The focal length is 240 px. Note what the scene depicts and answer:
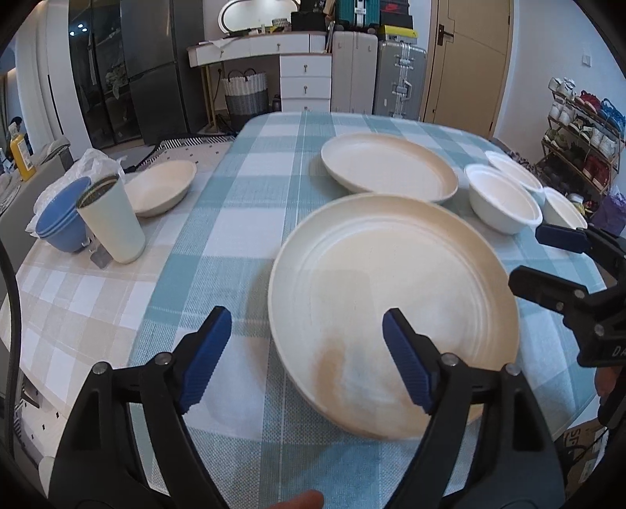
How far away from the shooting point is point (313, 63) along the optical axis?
1.38m

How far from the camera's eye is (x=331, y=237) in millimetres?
229

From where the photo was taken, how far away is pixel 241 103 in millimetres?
1698

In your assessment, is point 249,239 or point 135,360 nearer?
point 135,360

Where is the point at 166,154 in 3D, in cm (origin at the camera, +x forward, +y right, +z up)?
(170.4, -123.8, 80.8)

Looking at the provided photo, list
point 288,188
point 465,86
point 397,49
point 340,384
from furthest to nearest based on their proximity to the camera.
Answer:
point 465,86 > point 397,49 > point 288,188 > point 340,384

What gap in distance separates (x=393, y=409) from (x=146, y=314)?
22.8cm

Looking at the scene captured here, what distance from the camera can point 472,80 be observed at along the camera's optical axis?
5.734 ft

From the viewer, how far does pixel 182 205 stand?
471 millimetres

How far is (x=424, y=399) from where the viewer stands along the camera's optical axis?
6.0cm

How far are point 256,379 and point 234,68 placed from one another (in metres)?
2.42

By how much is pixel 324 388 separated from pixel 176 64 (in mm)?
2274

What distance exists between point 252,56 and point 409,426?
2.18m

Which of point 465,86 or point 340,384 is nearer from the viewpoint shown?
point 340,384

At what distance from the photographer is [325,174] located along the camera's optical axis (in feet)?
1.18

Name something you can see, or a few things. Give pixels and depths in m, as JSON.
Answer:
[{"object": "table", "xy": [219, 235], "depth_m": 0.265}]

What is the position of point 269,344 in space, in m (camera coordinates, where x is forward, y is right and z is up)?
(0.180, -0.031, -0.079)

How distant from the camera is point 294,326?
0.17 metres
